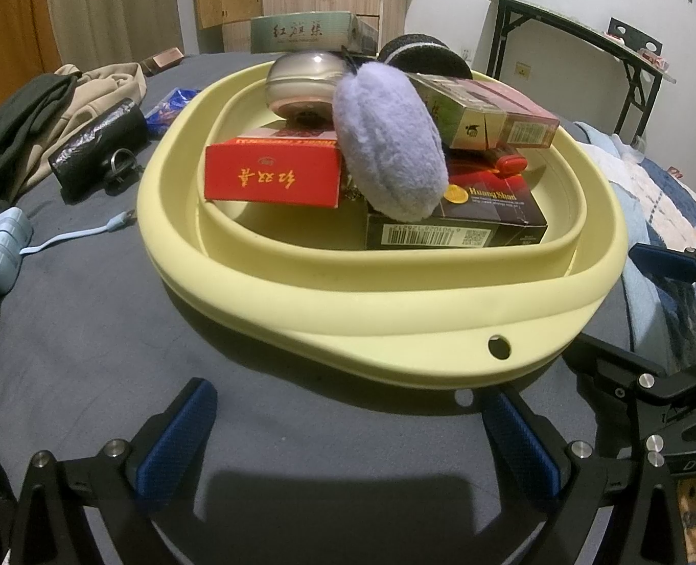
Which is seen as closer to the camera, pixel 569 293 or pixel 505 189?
pixel 569 293

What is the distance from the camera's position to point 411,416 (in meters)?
0.103

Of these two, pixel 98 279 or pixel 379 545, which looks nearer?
pixel 379 545

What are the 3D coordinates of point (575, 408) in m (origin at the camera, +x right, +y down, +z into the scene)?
(0.100, 0.054, 0.099)

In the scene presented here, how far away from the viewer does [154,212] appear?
9.7 centimetres

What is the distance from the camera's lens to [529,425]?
2.99 inches

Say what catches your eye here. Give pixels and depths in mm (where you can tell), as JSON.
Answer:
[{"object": "round silver tin", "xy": [308, 79]}, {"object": "dark Huang Shan box", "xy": [459, 222], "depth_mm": 112}, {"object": "pale yellow basin", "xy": [377, 334], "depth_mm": 78}, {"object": "red box", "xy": [275, 176]}, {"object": "pale blue case", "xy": [4, 248]}, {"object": "black pouch", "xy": [96, 148], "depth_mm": 157}]

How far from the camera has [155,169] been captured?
0.356 feet

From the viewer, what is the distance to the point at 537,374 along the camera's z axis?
4.35 inches

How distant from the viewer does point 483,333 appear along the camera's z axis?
0.257ft

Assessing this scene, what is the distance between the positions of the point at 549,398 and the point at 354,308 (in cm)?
9.6

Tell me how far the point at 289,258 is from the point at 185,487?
0.091 meters

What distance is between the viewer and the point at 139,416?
0.095 meters

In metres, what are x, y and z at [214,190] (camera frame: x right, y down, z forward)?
(-0.051, -0.035, 0.107)

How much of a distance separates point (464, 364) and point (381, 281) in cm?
3.7

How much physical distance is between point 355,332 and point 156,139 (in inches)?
9.82

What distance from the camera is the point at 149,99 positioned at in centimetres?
27.3

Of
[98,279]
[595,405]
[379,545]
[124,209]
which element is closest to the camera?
[379,545]
